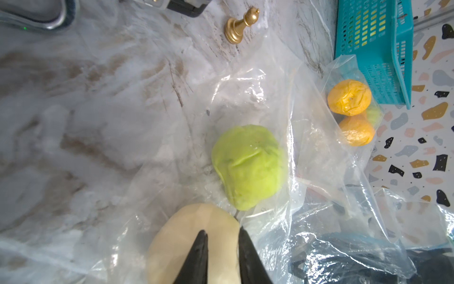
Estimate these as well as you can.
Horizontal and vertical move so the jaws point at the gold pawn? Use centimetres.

right 1.1 cm, then up 11.9 cm

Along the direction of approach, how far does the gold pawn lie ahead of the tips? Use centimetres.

about 15.5 cm

